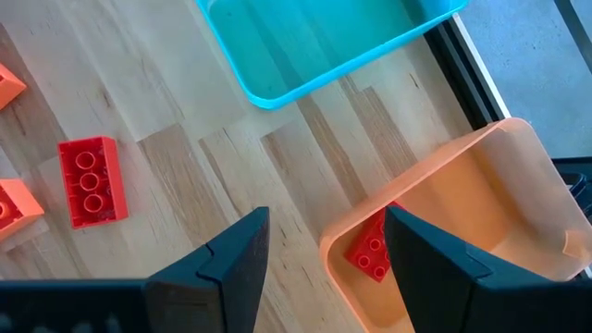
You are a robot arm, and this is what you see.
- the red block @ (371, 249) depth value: 9.6 in
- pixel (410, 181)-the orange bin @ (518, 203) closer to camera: pixel (410, 181)
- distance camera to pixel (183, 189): 9.8 in
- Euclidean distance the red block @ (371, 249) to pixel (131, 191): 7.9 in
